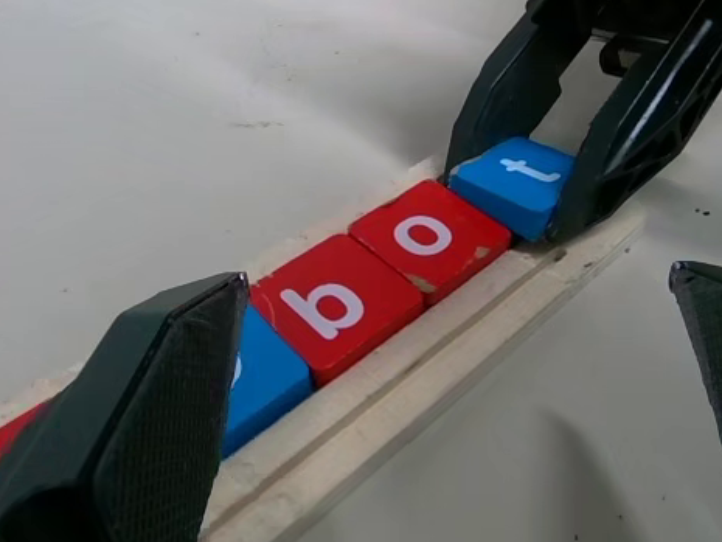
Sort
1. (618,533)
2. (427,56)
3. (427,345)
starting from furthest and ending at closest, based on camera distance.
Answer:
(427,56) → (427,345) → (618,533)

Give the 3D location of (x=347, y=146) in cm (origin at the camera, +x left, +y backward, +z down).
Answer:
(0.4, -20.1, -4.1)

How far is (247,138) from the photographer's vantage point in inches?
8.19

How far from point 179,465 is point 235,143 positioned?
14.8 cm

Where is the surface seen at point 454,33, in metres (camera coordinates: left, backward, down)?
(-0.040, -0.255, -0.102)

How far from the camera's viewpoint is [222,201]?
185 millimetres

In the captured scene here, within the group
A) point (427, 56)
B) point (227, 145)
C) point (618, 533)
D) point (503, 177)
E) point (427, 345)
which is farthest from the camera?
point (427, 56)

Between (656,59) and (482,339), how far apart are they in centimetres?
8.4

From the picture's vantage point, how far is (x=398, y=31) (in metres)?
0.258

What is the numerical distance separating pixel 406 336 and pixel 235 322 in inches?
1.96

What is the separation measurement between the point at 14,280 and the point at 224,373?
0.100m

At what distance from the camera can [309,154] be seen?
200mm

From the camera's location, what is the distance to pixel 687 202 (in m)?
0.170

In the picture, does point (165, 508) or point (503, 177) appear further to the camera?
point (503, 177)

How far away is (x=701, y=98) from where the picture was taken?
0.486ft

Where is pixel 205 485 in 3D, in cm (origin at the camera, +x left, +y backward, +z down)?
(2.1, -8.6, 2.9)

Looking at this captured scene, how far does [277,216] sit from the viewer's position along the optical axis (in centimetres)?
17.8

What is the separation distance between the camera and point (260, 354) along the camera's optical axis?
0.131 metres

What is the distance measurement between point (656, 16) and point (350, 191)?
0.103m

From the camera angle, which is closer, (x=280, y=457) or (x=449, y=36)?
(x=280, y=457)

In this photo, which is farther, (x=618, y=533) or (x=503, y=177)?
(x=503, y=177)

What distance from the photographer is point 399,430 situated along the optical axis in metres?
0.125

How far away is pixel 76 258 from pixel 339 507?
0.103 m
